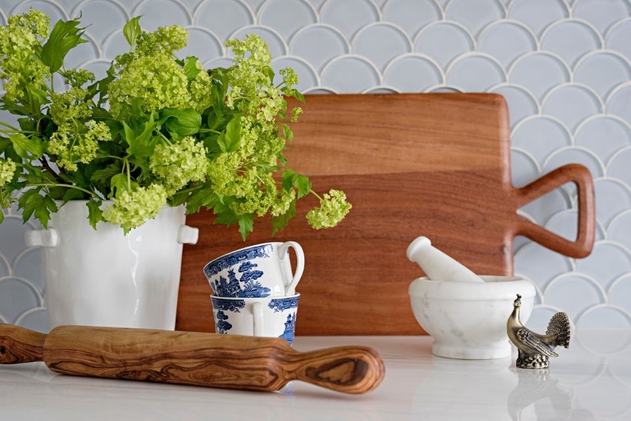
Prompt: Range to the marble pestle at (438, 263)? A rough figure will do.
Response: ~102 centimeters

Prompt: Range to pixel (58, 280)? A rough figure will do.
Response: ~100 centimeters

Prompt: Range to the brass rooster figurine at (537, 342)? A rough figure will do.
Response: ~94 centimeters

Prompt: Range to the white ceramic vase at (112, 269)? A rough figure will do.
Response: ~98 centimeters

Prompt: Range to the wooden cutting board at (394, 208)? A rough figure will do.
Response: ~117 centimeters

